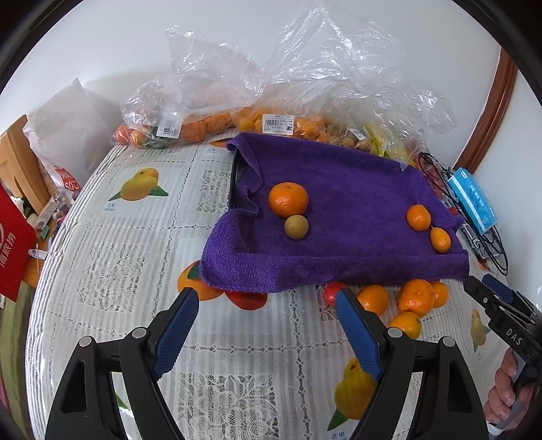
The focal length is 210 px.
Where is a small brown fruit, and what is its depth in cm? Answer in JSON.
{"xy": [296, 227], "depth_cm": 20.0}
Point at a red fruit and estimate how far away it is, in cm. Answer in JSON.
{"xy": [331, 293], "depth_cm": 17.0}
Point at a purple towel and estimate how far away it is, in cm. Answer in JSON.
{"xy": [356, 190], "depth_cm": 28.5}
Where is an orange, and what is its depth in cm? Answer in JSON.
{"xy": [288, 199], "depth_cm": 20.8}
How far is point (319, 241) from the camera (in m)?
0.217
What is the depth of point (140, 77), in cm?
29.3
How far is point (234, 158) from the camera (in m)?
0.237
